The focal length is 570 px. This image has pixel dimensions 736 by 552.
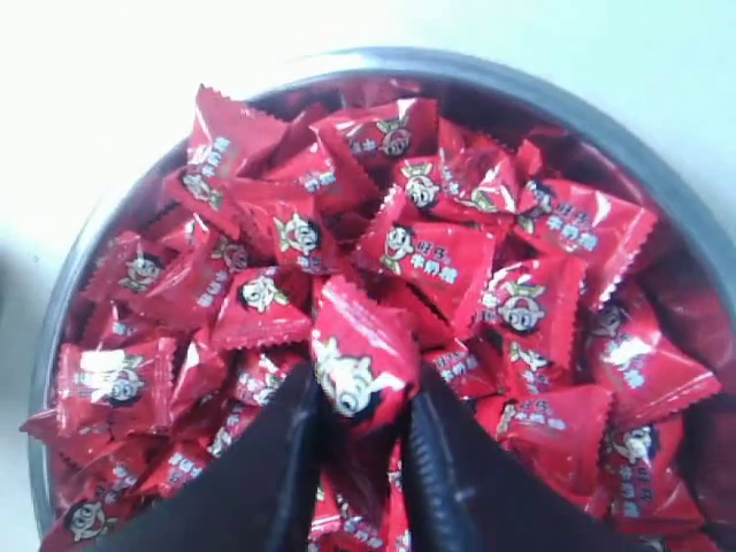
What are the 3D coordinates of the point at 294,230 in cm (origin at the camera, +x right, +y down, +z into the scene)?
(-2.1, -0.6, 16.3)

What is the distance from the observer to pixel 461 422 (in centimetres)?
9.0

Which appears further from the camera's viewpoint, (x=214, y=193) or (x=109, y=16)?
(x=109, y=16)

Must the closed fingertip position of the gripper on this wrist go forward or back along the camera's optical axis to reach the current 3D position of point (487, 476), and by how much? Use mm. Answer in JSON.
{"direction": "back", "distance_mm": 45}

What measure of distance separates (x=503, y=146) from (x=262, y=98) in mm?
77

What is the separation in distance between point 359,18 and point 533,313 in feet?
0.416

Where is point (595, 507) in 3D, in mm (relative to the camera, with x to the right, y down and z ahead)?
(64, 71, 159)

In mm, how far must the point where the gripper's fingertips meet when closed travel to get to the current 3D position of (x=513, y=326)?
61

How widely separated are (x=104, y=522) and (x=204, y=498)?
155 millimetres

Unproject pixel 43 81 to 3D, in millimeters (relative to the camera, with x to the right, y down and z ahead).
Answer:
(-147, -78, 261)

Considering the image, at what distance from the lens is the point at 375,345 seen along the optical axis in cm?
9.7

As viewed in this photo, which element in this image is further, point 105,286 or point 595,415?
point 105,286

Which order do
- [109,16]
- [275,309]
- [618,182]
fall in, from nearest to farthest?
[618,182] < [275,309] < [109,16]

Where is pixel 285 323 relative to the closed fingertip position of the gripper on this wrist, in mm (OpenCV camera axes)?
(-24, -10, 52)

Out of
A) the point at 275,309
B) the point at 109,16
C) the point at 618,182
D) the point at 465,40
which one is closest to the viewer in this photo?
the point at 618,182

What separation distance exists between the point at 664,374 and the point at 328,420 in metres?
0.102

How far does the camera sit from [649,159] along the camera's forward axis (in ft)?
0.471

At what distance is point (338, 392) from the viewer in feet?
0.319

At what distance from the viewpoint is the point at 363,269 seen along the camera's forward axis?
184mm

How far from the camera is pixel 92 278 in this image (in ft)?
0.661

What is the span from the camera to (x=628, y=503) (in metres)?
0.159

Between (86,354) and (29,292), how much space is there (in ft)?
0.284

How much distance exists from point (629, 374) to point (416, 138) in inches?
3.67

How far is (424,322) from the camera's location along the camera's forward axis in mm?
180

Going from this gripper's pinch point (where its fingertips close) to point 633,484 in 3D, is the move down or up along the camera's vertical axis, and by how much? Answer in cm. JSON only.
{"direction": "down", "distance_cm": 3.3}

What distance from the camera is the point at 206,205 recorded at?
0.190 m

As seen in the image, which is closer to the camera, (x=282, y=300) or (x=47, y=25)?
(x=282, y=300)
